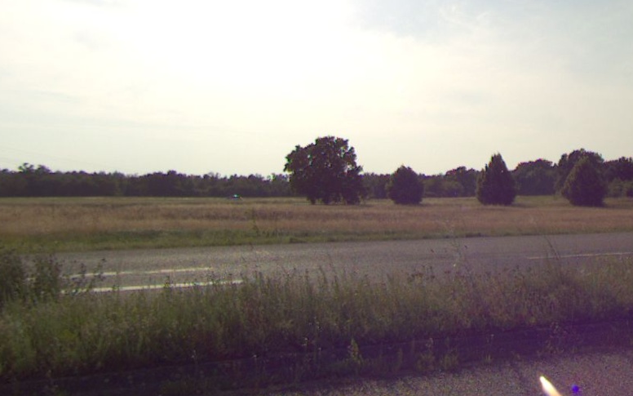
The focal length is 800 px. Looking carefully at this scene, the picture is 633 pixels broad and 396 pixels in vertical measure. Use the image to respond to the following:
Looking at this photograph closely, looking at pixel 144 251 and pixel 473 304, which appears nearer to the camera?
pixel 473 304

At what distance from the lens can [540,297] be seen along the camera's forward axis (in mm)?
7267

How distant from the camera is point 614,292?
737 centimetres

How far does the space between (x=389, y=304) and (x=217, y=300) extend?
4.58 feet

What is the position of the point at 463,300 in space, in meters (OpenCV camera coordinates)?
(1.31, 0.88, 7.03)

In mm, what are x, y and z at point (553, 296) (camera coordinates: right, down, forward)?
(2205, 885, 7271)

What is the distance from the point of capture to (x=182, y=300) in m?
6.31

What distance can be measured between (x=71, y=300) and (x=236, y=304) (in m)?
1.27

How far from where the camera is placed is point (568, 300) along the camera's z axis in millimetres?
7260

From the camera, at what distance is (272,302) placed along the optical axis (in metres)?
6.60

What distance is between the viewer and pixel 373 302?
681 centimetres

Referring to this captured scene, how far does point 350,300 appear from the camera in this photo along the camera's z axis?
22.0ft

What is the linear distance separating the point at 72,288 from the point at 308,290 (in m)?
1.98

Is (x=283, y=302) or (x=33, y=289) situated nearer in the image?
(x=283, y=302)

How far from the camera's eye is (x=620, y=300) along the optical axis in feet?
23.7

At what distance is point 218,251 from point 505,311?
763 centimetres

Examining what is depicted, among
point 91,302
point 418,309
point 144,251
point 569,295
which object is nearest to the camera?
point 91,302

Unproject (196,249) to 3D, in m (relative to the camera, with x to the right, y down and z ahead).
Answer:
(-1.97, 0.82, 14.16)

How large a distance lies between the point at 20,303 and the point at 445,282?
3680mm

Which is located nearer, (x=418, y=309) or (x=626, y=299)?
(x=418, y=309)

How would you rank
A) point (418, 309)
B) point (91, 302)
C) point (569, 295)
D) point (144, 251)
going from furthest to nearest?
point (144, 251)
point (569, 295)
point (418, 309)
point (91, 302)

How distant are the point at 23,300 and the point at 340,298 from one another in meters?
2.50

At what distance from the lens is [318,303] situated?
267 inches
